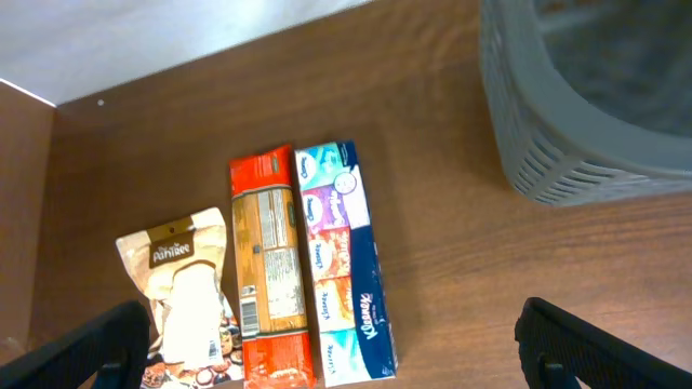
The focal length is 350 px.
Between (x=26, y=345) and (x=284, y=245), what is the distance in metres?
0.45

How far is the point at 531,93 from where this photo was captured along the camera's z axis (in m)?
0.16

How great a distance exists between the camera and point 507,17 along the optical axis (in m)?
0.17

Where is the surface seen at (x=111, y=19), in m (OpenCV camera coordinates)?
(-0.344, -0.256, 0.506)

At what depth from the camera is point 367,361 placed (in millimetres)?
356

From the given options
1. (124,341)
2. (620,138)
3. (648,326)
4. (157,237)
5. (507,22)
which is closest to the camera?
(124,341)

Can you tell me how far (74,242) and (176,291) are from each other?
0.790 ft

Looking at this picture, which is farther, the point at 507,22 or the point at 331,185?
the point at 331,185

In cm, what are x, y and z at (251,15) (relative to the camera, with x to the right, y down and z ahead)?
(-14.8, -27.5, 53.4)

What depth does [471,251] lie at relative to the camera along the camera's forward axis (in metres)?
0.41

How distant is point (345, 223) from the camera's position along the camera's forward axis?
40.2 cm

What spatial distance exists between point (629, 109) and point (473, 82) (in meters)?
0.17

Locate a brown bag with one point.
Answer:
(177, 286)

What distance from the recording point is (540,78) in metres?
0.16

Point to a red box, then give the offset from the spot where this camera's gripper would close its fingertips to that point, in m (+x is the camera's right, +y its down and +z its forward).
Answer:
[268,269], offset (-0.097, 0.058, 0.340)

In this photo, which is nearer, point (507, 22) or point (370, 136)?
point (507, 22)

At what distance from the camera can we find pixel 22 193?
578 millimetres

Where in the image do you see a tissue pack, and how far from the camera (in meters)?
(345, 259), 0.390 meters

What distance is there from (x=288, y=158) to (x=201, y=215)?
0.15 metres

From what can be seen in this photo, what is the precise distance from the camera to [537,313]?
0.08m
